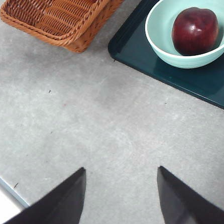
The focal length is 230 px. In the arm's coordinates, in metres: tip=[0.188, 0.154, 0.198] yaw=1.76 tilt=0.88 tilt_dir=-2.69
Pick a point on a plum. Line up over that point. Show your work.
Plum: pixel (195, 30)
Spot straight below the gripper: (163, 208)
Error right in the picture: about 0.064 m
Error up in the picture: about 0.209 m
Picture right, in the arm's axes = (cos(yaw), sin(yaw)) = (cos(1.76), sin(1.76)) = (-0.188, 0.982)
Picture up, in the arm's axes = (-sin(yaw), cos(yaw)) = (-0.982, -0.188)
Move = error right * picture right + error up * picture up = 0.064 * (-0.188, 0.982) + 0.209 * (-0.982, -0.188) = (-0.217, 0.024) m
Goal = tip + move = (0.188, 0.154) + (-0.217, 0.024) = (-0.029, 0.178) m
Distance to move = sqrt((-0.217)^2 + 0.024^2) = 0.218 m
Lined up to begin with (within 0.02 m)? 0.218 >= 0.02, so no
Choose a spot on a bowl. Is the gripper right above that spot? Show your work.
Bowl: pixel (157, 35)
Spot straight below the gripper: (163, 208)
Error right in the picture: about 0.013 m (measured in the arm's xy plane; from this camera angle, the point appears left of the landing spot)
Error up in the picture: about 0.234 m
Picture right, in the arm's axes = (cos(yaw), sin(yaw)) = (cos(1.76), sin(1.76)) = (-0.188, 0.982)
Picture up, in the arm's axes = (-sin(yaw), cos(yaw)) = (-0.982, -0.188)
Move = error right * picture right + error up * picture up = 0.013 * (-0.188, 0.982) + 0.234 * (-0.982, -0.188) = (-0.232, -0.031) m
Goal = tip + move = (0.188, 0.154) + (-0.232, -0.031) = (-0.044, 0.123) m
Distance to move = sqrt((-0.232)^2 + (-0.031)^2) = 0.234 m
Lined up (within 0.02 m)? 0.234 >= 0.02, so no
